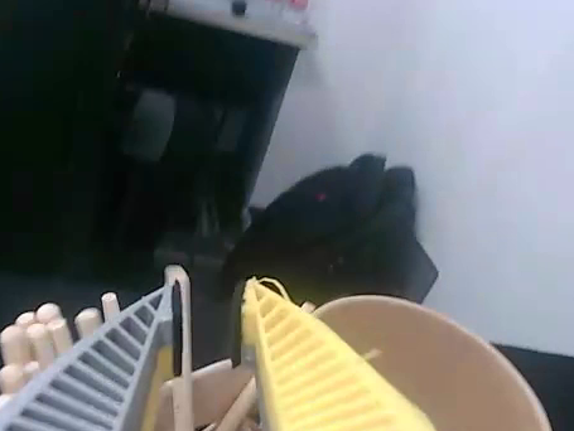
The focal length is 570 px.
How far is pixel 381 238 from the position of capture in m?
1.128

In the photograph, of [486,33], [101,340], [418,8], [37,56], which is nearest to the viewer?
[101,340]

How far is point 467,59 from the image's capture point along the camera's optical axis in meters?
1.030

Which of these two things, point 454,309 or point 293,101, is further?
point 293,101

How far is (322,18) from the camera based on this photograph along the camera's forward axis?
3.996 feet

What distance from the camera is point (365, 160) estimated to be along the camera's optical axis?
1191 millimetres

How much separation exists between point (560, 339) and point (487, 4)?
55.2 cm

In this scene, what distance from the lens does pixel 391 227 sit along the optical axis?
1.122m

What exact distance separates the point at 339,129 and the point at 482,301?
0.526 meters

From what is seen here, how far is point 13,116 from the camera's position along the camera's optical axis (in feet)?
2.026

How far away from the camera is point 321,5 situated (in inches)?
47.60

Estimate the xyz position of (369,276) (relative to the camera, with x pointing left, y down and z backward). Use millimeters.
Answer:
(-158, 119, -1133)

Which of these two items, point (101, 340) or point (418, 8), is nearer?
point (101, 340)

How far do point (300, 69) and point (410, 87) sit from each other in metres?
0.244

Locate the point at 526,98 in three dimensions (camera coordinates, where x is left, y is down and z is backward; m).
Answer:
(-0.363, -0.178, -0.906)

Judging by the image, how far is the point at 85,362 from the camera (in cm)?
9.6

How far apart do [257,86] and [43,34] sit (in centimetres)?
65.8
